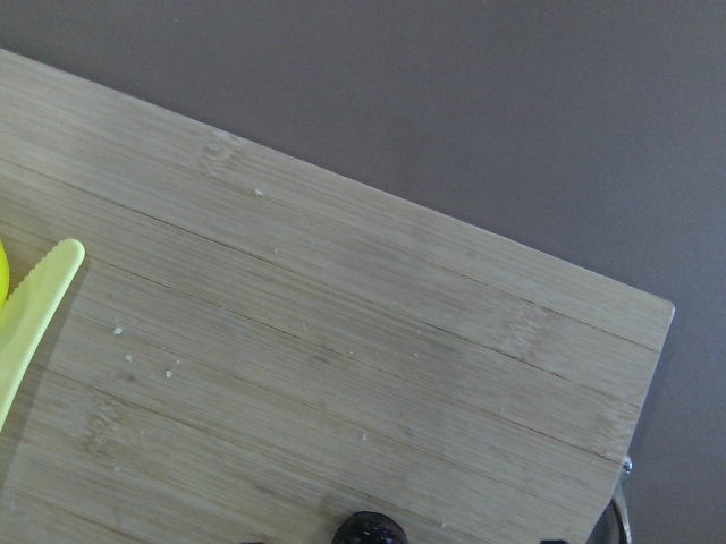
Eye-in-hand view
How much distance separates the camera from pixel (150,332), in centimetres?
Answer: 21.4
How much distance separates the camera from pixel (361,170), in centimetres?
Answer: 22.4
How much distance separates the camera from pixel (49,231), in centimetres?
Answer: 21.5
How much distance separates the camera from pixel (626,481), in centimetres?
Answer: 21.7
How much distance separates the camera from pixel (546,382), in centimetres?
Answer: 21.6
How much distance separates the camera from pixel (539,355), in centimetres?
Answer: 21.7
